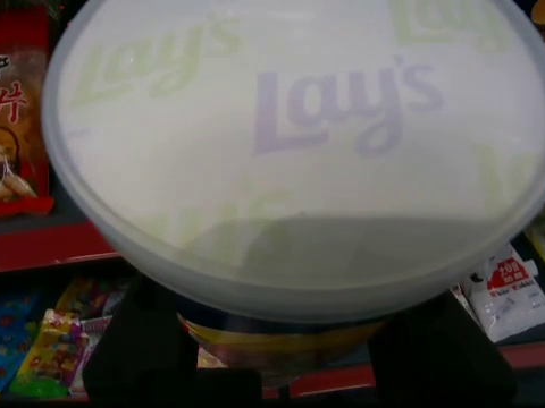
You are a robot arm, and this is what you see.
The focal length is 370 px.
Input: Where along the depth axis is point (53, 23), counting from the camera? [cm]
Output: About 45.0 centimeters
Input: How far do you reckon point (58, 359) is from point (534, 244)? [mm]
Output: About 963 millimeters
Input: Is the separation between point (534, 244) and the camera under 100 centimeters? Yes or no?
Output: Yes
